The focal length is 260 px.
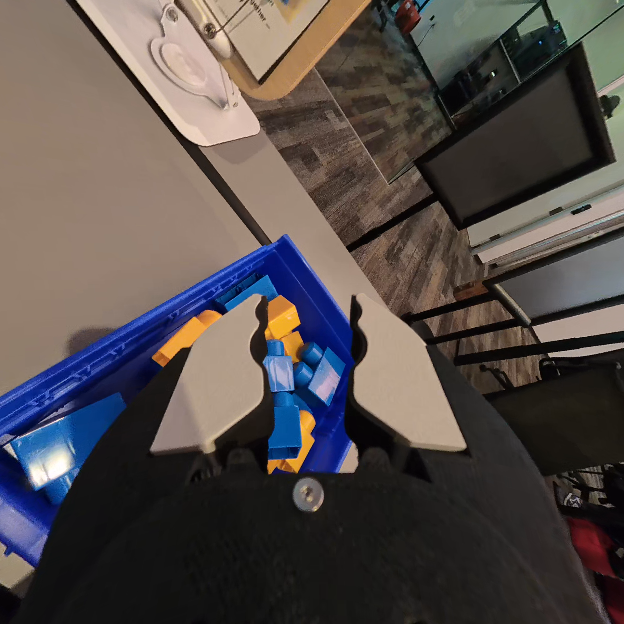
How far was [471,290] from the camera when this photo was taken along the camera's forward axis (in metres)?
2.642

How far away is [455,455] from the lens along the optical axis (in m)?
0.061

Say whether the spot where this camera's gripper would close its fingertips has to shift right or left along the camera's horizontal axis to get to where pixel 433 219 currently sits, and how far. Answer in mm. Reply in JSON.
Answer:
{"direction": "right", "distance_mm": 1436}

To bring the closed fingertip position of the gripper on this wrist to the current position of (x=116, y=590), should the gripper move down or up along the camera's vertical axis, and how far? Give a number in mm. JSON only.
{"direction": "down", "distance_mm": 48}

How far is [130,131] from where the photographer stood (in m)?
0.317

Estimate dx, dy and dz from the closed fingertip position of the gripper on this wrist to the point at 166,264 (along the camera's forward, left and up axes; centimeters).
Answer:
(15.6, 16.6, 4.8)

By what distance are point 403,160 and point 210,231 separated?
3.362m

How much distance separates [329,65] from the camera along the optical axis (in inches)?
97.82

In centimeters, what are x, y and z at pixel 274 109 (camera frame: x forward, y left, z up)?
(172.4, 24.7, 133.4)

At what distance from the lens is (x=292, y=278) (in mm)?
319

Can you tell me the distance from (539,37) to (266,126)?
5.540 metres

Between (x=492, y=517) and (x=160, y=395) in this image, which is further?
(x=160, y=395)

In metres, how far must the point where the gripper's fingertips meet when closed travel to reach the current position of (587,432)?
1.229

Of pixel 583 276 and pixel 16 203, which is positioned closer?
pixel 16 203

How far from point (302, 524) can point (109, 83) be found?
481 millimetres

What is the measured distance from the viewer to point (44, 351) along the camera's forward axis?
0.718 ft

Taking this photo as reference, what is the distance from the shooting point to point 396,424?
0.067 m

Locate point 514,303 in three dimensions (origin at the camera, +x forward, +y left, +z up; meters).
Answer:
(0.644, -0.498, 0.020)

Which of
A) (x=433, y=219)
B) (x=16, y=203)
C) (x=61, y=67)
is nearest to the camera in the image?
(x=16, y=203)

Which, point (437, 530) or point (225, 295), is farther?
point (225, 295)

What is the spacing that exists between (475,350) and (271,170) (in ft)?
9.787

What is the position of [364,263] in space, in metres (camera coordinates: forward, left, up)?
(1.868, -0.374, 0.347)

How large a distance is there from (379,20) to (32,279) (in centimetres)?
625.1

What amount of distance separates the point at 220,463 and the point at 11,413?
0.562 ft

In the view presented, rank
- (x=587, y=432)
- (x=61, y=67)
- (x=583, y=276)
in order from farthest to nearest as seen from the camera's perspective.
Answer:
(x=587, y=432)
(x=583, y=276)
(x=61, y=67)

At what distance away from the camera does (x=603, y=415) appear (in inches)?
32.30

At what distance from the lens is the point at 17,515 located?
0.156 meters
